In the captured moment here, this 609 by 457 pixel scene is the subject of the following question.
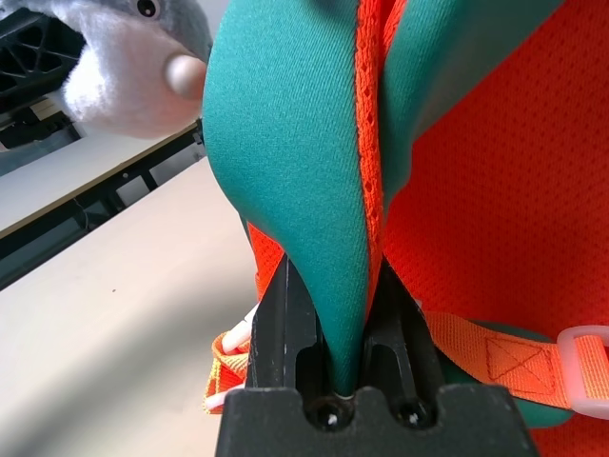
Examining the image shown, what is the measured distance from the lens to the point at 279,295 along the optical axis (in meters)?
0.092

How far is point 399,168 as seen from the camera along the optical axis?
0.255 ft

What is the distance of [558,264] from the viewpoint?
0.129 m

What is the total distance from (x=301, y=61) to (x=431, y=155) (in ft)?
0.215

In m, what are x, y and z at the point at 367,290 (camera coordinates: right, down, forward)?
(0.014, 0.013, 0.078)

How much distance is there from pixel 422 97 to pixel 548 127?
0.064 meters

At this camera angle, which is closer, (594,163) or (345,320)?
(345,320)

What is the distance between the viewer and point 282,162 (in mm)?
78

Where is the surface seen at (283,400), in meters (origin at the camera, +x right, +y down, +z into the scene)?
(-0.003, 0.030, 0.064)

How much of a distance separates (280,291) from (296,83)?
49 mm

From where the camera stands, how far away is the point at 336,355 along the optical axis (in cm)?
8.1

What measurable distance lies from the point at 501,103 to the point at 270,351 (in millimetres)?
99

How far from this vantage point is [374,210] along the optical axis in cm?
7.3

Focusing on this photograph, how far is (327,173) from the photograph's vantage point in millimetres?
74

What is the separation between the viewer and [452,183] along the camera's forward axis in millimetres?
127

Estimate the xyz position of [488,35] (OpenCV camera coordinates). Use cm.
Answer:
(3.9, -3.9, 7.6)

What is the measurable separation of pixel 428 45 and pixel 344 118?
0.020 m

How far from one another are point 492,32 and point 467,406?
7.2 centimetres

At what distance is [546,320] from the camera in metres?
0.137

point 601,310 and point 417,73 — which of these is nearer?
point 417,73

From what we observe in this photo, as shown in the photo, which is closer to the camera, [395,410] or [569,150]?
[395,410]
